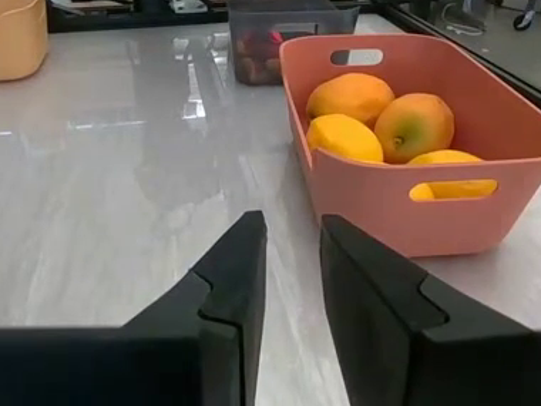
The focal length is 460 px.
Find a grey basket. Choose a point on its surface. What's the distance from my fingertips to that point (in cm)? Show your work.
Where the fingertips would meet: at (298, 232), depth ≈ 10.9 cm
Grey basket: at (286, 20), depth ≈ 48.1 cm
Ahead = object depth − fingertip depth = 48.1 − 10.9 = 37.2 cm
Right of the fingertips ≈ 2.4 cm
Down from the fingertips ≈ -15.7 cm
Straight-line distance = √(ahead² + right² + down²) = √(37.2² + 2.4² + (-15.7)²) = 40.4 cm
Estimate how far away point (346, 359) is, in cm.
8.6
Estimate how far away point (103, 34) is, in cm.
65.6
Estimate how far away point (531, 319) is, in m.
0.25
